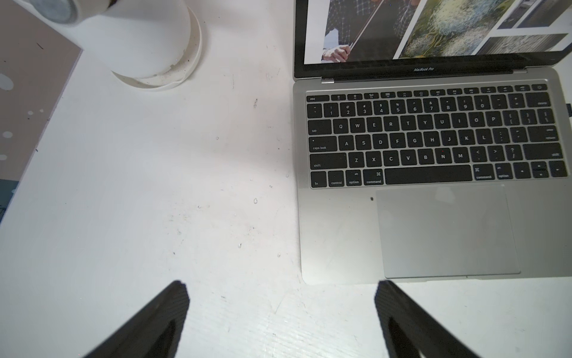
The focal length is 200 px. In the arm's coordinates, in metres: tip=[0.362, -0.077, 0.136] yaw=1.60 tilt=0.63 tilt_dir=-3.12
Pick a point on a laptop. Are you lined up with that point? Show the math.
Laptop: pixel (433, 134)
Where the gripper would land if it went straight down: (282, 244)
Gap right in the picture: about 0.172 m
Gap up in the picture: about 0.111 m
Picture right, in the arm's axes = (cos(yaw), sin(yaw)) = (cos(1.60), sin(1.60)) = (-0.029, 1.000)
Picture up, in the arm's axes = (-sin(yaw), cos(yaw)) = (-1.000, -0.029)
Move = gap right * picture right + gap up * picture up = 0.172 * (-0.029, 1.000) + 0.111 * (-1.000, -0.029) = (-0.116, 0.169) m
Target = tip + move = (0.362, -0.077) + (-0.116, 0.169) = (0.246, 0.092) m
Length of the move = sqrt((-0.116)^2 + 0.169^2) = 0.205 m
Lined up (within 0.02 m)? 0.205 >= 0.02, so no
